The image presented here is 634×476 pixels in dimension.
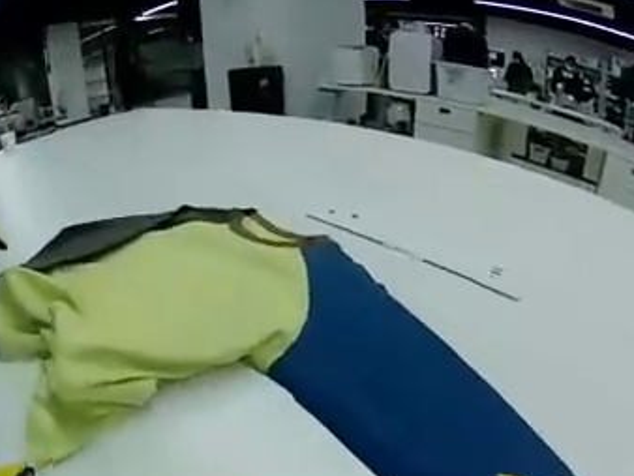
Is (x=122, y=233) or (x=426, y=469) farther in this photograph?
(x=122, y=233)

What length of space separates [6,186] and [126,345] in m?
0.825

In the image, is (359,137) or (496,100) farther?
(496,100)

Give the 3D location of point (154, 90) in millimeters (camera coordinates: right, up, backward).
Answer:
(-2135, 2106, -4871)

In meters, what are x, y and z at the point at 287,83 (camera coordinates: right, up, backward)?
(-0.174, 1.111, -2.675)

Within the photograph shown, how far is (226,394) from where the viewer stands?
0.819 feet

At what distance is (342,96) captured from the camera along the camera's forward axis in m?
2.843

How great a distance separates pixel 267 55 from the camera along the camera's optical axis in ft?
8.789

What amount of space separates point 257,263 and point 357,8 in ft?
10.896

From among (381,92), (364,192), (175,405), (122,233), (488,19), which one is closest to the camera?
(175,405)

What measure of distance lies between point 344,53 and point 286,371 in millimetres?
2613

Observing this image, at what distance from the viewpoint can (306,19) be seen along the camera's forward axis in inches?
103.80

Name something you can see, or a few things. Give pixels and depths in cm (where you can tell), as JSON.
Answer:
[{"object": "blue sheet", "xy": [428, 413], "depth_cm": 23.9}, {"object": "garment", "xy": [150, 317]}, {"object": "thin white strip", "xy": [419, 253], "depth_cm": 44.4}]

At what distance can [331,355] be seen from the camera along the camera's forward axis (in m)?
0.282

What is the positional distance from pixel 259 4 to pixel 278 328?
9.589 ft

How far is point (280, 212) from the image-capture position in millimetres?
537

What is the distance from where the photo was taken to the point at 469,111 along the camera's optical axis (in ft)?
6.680

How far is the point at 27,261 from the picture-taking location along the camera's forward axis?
38.3cm
